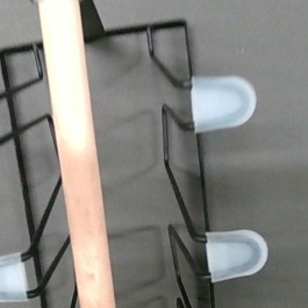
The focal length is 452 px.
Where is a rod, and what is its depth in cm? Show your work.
Position in the image: (73, 132)
Edge pixels: (63, 197), (103, 193)
Apparent size = √((103 - 63)² + (197 - 193)²) = 40 px
True size ≈ 1.4 cm
Depth = focal length · true size / apparent size = 452 · 1.4 / 40 = 15.8 cm
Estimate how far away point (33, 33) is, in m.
0.32
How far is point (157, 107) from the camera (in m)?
0.33
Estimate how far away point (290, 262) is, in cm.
34.6
